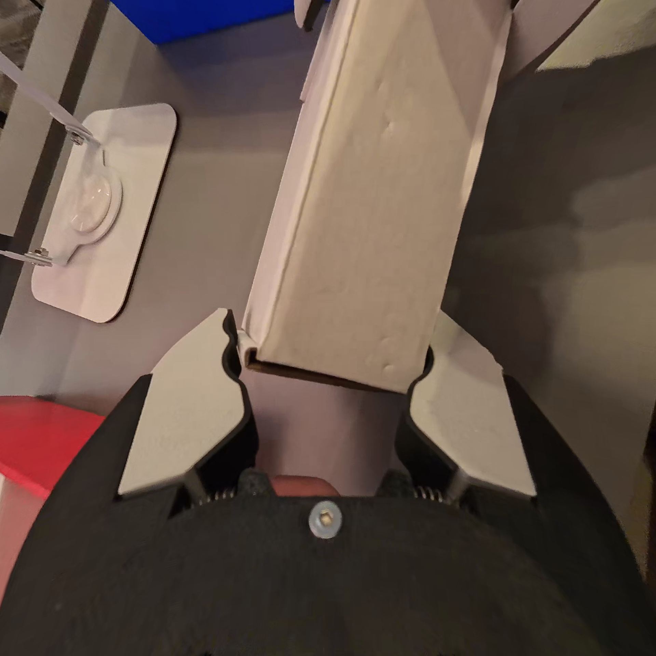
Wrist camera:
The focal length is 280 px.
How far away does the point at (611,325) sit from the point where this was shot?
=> It's about 13.2 centimeters away.
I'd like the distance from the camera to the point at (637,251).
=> Roughly 13.2 centimeters from the viewpoint.
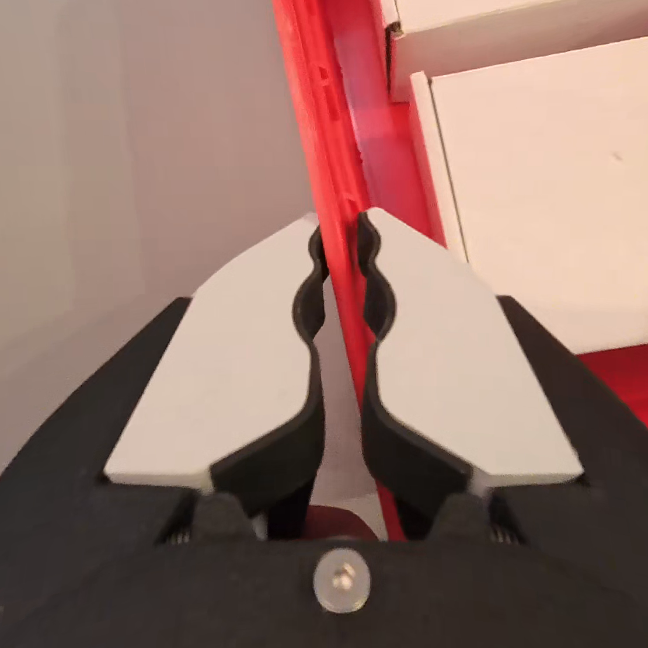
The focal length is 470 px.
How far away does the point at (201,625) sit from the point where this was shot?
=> It's about 5.1 centimeters away.
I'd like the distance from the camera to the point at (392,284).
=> Roughly 9.6 centimeters from the viewpoint.
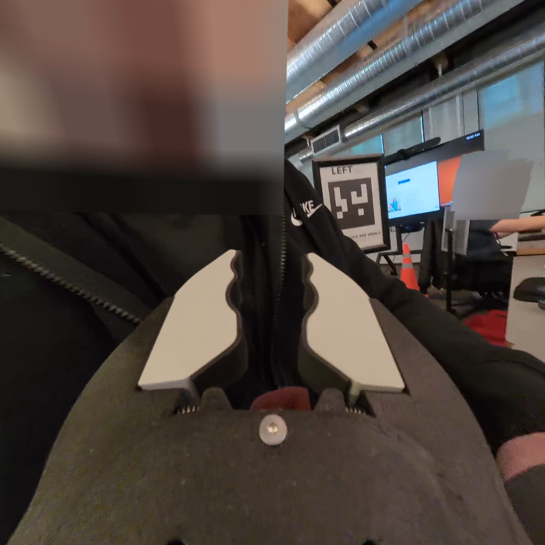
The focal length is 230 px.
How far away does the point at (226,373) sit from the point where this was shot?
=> It's about 6.9 centimeters away.
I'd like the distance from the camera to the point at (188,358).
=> Roughly 6.8 centimeters from the viewpoint.
